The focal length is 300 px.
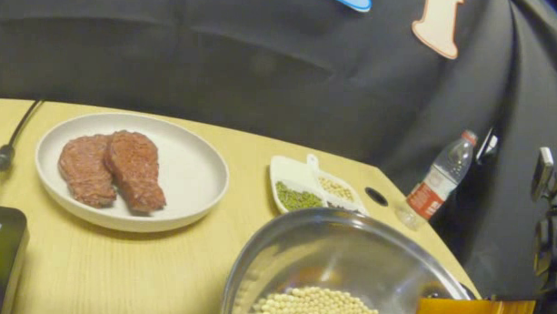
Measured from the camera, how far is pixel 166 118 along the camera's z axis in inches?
20.07

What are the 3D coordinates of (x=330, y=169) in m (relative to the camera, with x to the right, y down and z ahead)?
(0.113, 0.028, 0.626)

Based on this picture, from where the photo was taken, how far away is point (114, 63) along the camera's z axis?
438 mm

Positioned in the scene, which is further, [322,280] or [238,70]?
[238,70]

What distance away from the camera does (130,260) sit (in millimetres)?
206

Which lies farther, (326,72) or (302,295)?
(326,72)

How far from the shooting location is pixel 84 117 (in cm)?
32.7

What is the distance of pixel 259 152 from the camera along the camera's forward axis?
1.758 feet

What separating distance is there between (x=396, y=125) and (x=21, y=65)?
3.009 ft

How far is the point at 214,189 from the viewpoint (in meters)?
0.319

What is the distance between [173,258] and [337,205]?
285mm

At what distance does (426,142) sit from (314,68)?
54.2 centimetres

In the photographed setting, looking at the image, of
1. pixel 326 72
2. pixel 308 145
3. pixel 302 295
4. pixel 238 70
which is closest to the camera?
pixel 302 295

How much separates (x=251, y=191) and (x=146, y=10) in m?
0.391

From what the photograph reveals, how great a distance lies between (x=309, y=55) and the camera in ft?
1.954

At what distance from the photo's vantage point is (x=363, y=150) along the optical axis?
81.3 cm

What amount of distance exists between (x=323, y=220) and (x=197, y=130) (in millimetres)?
338

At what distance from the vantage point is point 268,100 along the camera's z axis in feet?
2.025

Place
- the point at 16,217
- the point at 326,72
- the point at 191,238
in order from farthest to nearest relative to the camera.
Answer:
the point at 326,72 > the point at 191,238 > the point at 16,217

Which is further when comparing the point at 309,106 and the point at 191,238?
the point at 309,106

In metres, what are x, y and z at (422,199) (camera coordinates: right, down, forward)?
(0.299, 0.080, 0.540)

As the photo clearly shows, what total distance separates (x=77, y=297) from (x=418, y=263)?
12.95 inches

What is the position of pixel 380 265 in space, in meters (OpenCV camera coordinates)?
(0.115, 0.121, 0.278)
